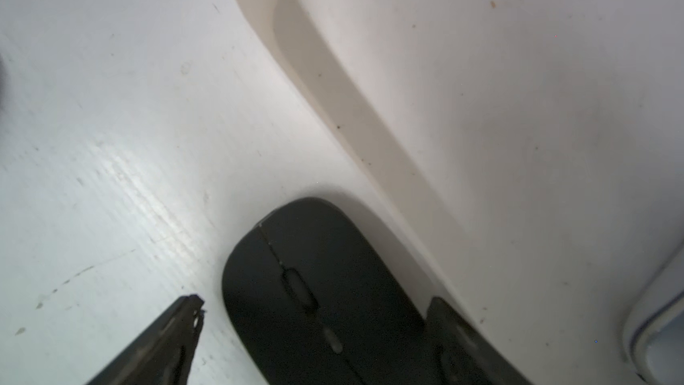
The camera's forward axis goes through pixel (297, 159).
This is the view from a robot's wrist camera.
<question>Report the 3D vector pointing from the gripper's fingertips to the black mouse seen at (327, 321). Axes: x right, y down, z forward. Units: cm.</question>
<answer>(0.8, 0.4, 0.1)</answer>
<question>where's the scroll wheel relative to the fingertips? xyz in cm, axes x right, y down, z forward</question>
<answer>(-0.4, -0.9, 0.2)</answer>
